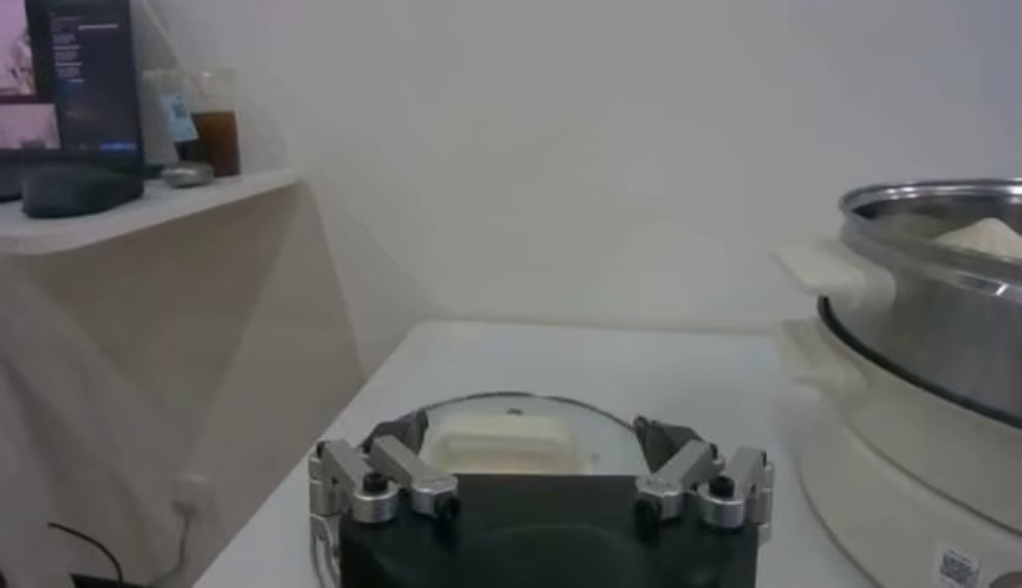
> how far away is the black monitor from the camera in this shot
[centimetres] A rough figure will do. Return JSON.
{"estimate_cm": 68}
